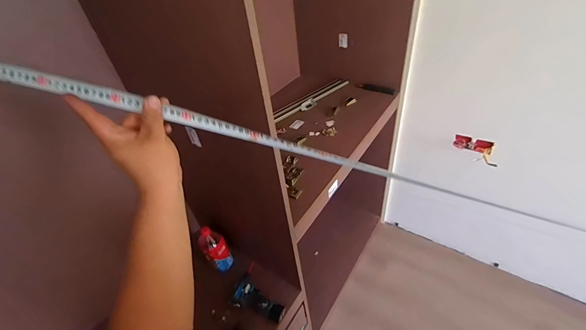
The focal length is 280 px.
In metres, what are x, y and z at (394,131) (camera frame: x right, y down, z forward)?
(0.519, -0.171, 1.430)

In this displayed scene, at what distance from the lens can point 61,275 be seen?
1.113m

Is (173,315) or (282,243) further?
(282,243)

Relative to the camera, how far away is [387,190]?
65.93 inches

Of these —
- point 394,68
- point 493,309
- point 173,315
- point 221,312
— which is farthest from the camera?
point 493,309

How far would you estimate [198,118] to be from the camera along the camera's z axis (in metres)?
0.393

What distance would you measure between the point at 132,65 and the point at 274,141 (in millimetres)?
469

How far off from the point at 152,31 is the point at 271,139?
1.492 feet

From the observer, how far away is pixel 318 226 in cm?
174.9

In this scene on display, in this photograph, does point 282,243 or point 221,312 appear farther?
point 282,243

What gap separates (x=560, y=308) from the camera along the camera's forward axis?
52.62 inches

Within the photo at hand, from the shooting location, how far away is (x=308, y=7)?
1278 mm

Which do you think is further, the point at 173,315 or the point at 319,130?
the point at 319,130

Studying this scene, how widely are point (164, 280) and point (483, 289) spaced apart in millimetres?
1669

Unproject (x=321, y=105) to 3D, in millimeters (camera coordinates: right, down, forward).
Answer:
(128, -266, 1254)

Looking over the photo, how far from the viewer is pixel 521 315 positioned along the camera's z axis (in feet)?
4.398

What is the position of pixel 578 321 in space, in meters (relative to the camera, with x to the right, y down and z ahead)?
(1.314, 0.719, 1.279)

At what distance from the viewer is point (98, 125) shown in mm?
353

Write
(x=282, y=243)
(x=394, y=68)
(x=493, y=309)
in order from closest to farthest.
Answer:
(x=282, y=243)
(x=394, y=68)
(x=493, y=309)

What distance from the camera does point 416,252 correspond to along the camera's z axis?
5.418 feet

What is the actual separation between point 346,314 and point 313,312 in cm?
18.3

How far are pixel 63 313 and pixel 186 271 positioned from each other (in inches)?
43.66

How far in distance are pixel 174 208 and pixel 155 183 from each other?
0.152 feet
